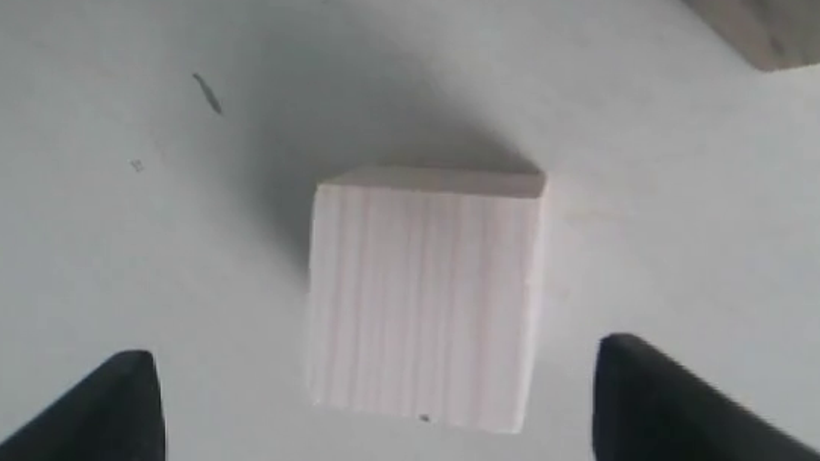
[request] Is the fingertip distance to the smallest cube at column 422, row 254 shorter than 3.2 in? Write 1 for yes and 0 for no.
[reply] 1
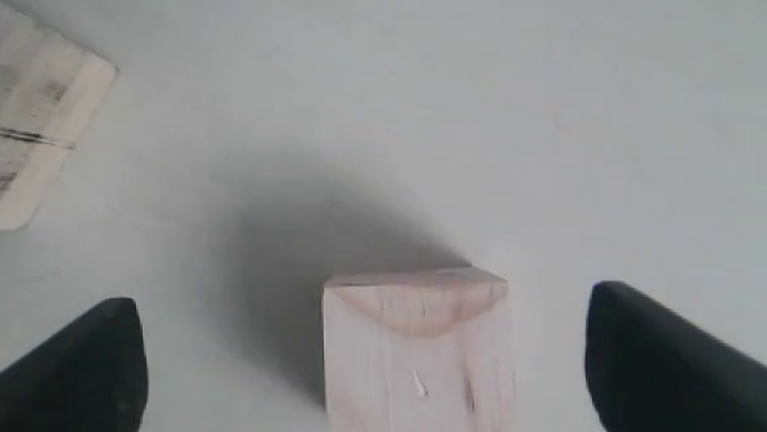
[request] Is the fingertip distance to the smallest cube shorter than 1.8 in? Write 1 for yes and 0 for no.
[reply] 0
